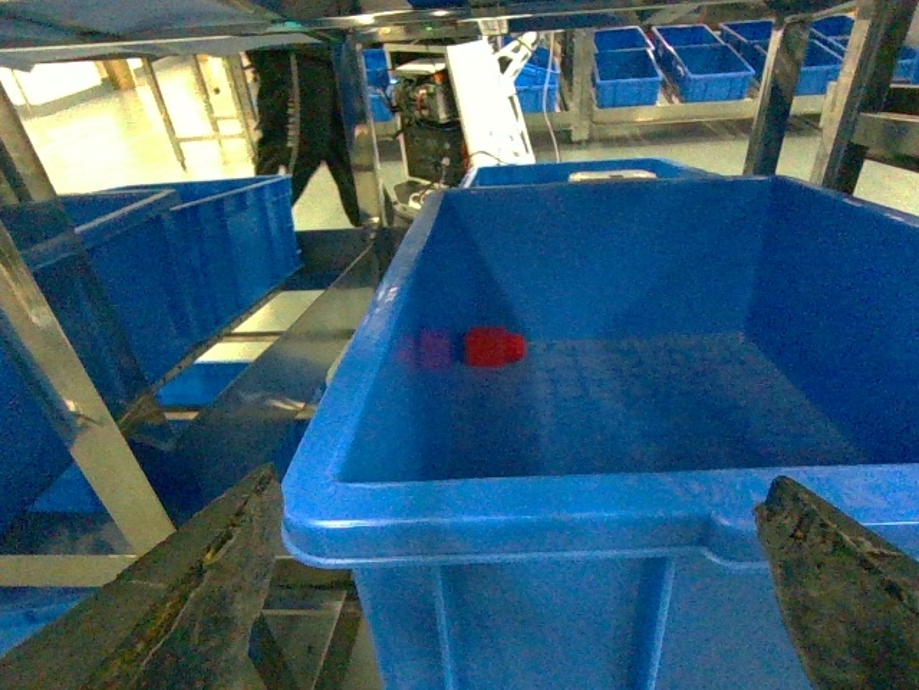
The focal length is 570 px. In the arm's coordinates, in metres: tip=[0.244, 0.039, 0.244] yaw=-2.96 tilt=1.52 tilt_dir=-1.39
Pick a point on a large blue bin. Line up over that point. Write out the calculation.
Large blue bin: at (575, 503)
Spot straight below the gripper: below the picture
Gap right in the picture ≈ 0.015 m
Gap up in the picture ≈ 0.037 m
Picture right, in the arm's axes = (cos(yaw), sin(yaw)) = (cos(-2.96), sin(-2.96)) = (-0.984, -0.181)
Picture up, in the arm's axes = (-sin(yaw), cos(yaw)) = (0.181, -0.984)
Move = gap right × picture right + gap up × picture up = 0.015 × (-0.984, -0.181) + 0.037 × (0.181, -0.984) = (-0.008, -0.039) m
New position = tip + move = (0.244, 0.039) + (-0.008, -0.039) = (0.236, 0.000) m
Length of the move = √((-0.008)² + (-0.039)²) = 0.040 m
Lined up before the move (within 0.02 m)? 0.040 ≥ 0.02, so no
